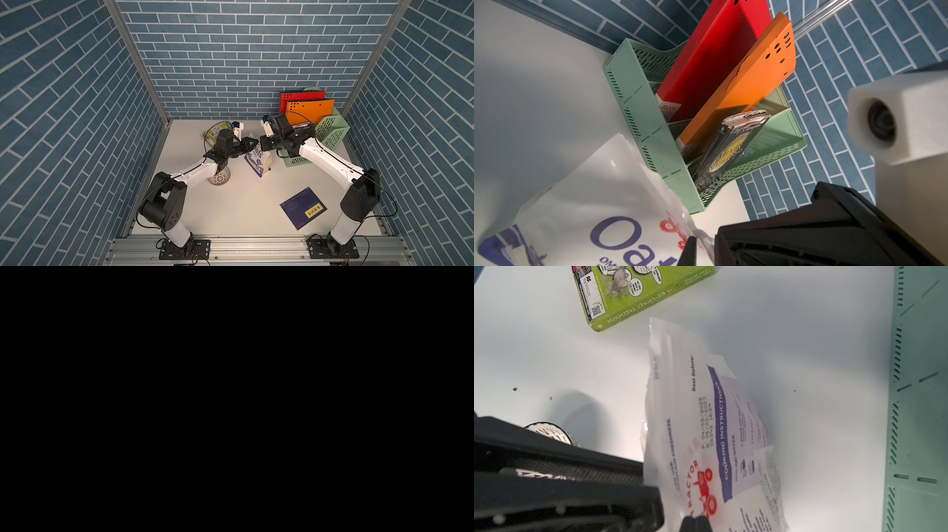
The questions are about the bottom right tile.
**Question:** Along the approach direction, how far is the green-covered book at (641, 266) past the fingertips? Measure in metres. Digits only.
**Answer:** 0.314

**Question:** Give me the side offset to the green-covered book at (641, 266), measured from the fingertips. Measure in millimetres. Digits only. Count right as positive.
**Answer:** -69

